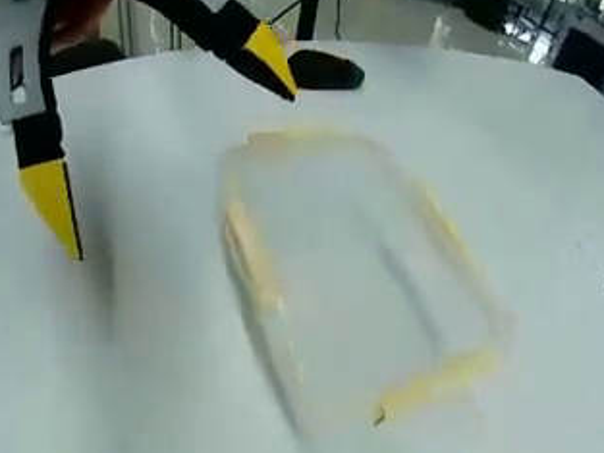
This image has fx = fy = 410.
depth at point (x=425, y=147):
404 mm.
far object point (x=68, y=143) vs point (x=581, y=340):
Point (x=68, y=143).
point (x=425, y=415) z-depth:
211 mm.
